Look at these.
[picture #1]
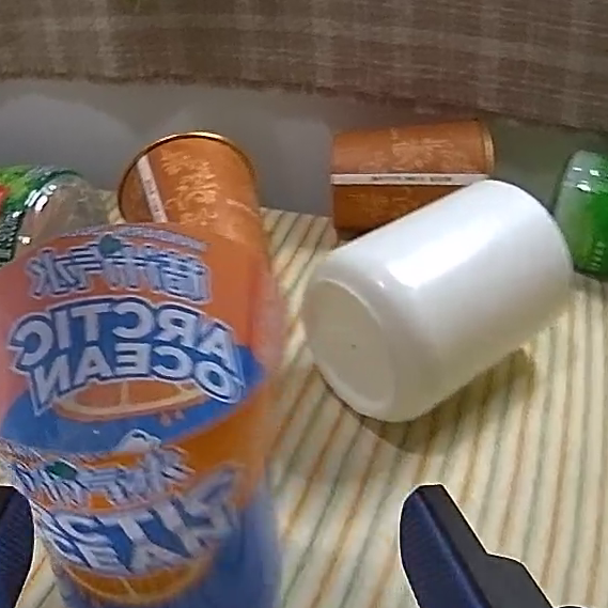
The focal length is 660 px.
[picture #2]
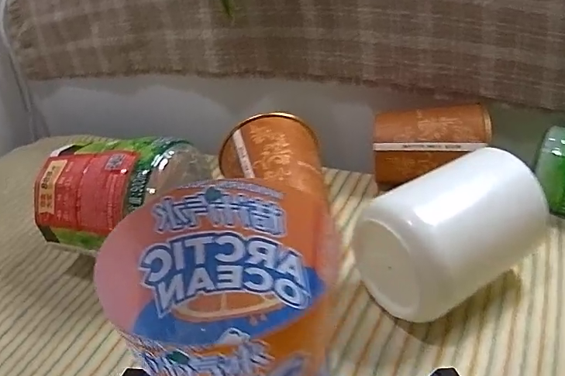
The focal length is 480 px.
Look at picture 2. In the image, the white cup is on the right.
